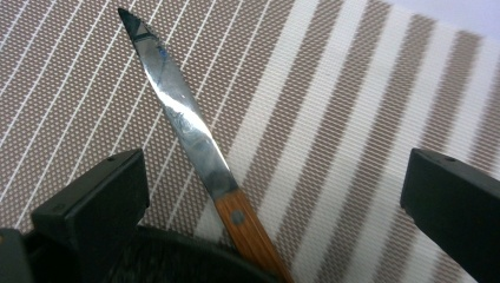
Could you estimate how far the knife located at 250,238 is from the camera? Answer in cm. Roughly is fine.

~11 centimetres

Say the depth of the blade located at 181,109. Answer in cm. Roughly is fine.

~12 centimetres

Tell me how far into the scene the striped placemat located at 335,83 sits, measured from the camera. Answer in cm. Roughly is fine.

~12 centimetres

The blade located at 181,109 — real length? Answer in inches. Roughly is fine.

~4 inches

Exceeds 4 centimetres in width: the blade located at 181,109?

no

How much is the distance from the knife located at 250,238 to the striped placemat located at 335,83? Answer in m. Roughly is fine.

~0.08 metres

